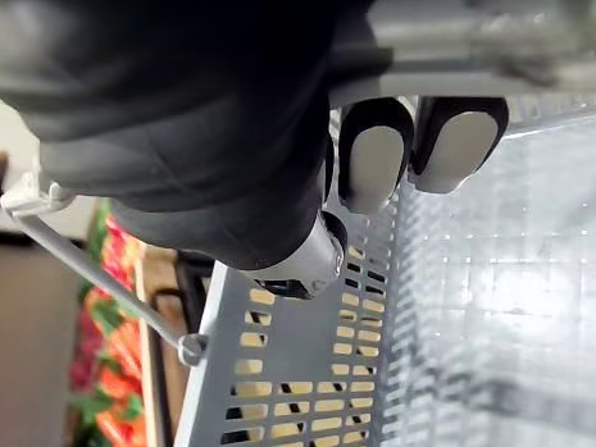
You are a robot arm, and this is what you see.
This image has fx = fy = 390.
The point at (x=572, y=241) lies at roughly 263 mm from the camera.
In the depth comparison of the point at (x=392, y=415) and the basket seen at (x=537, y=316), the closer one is the basket seen at (x=537, y=316).
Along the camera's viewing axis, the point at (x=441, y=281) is 306 mm out.
